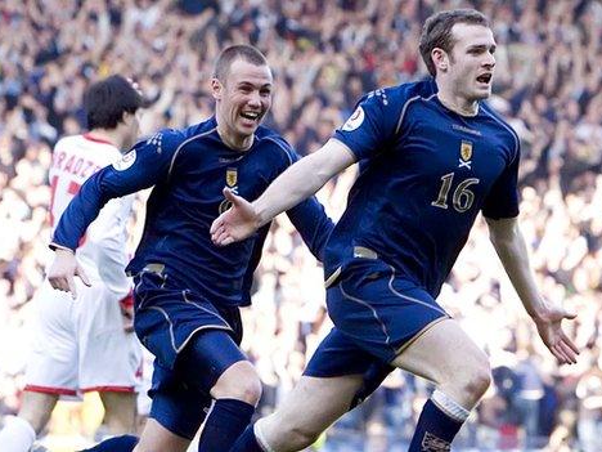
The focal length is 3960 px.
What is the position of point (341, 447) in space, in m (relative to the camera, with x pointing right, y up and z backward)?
(0.32, -1.72, -30.86)

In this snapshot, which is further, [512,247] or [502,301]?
[502,301]

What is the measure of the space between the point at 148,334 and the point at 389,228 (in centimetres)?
150

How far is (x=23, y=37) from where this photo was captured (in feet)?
145

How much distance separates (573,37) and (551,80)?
231 centimetres

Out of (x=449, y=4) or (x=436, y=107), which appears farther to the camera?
(x=449, y=4)

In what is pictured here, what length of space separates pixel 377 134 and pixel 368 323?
79 centimetres

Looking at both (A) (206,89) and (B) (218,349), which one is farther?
(A) (206,89)

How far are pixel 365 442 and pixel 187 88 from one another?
13.1 metres

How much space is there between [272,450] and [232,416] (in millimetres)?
232

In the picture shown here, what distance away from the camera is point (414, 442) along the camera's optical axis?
53.1 feet

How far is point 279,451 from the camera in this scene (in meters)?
17.0

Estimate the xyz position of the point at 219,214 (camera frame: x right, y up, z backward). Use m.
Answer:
(-0.37, 0.05, -17.83)

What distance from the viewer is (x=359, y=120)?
1647 centimetres

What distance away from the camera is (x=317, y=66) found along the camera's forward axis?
4559cm

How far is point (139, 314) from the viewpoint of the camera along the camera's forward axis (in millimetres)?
17893

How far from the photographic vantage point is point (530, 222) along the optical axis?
38557 mm

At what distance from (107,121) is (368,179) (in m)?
4.02

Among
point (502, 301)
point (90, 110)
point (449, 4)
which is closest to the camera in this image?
point (90, 110)

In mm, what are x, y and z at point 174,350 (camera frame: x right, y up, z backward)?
(-554, -546, -17345)

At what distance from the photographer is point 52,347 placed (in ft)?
68.7

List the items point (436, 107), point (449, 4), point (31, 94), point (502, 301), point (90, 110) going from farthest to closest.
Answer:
point (449, 4)
point (31, 94)
point (502, 301)
point (90, 110)
point (436, 107)

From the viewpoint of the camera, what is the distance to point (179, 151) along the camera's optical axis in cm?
1763
